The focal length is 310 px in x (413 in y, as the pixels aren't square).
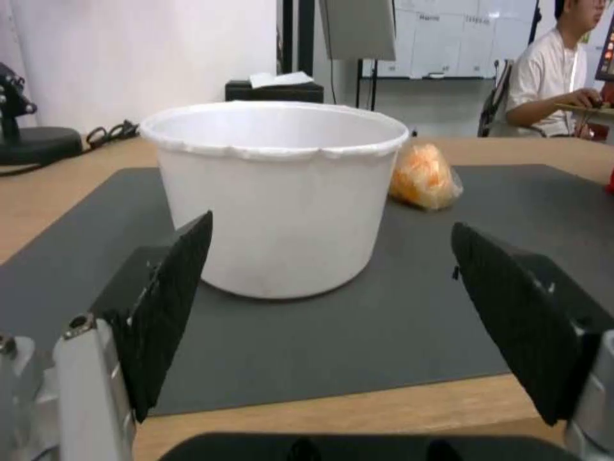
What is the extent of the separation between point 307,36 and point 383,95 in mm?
2266

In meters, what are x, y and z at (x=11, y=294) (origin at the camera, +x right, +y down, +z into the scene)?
(-0.236, 0.037, 0.243)

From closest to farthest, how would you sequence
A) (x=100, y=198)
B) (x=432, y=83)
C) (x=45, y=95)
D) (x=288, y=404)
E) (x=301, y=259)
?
(x=288, y=404) < (x=301, y=259) < (x=100, y=198) < (x=45, y=95) < (x=432, y=83)

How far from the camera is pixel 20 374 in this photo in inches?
2.65

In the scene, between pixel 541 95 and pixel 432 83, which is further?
pixel 432 83

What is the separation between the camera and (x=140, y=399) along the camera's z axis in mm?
83

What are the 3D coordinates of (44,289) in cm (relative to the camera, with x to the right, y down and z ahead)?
(-21.5, 3.5, 24.9)

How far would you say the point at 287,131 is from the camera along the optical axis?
0.391 metres

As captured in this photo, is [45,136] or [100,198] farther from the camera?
[45,136]

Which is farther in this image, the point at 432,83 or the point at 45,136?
the point at 432,83

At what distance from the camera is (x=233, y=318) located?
0.770 ft

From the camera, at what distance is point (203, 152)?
196mm

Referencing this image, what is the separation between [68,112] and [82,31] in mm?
137

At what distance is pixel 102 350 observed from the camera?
0.072 metres

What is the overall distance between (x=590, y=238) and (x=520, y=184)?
0.168 metres

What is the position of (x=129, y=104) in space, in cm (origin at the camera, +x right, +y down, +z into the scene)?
(-41.1, -22.2, 70.6)

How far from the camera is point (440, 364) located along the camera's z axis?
206 mm

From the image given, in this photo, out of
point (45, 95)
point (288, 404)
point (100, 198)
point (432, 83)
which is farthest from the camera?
point (432, 83)

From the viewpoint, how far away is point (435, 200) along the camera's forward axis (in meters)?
0.393

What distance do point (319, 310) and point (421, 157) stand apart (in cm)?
23.5

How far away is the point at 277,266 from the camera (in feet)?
0.776

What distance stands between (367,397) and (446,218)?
0.875 ft

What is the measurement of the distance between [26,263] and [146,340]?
0.284 m
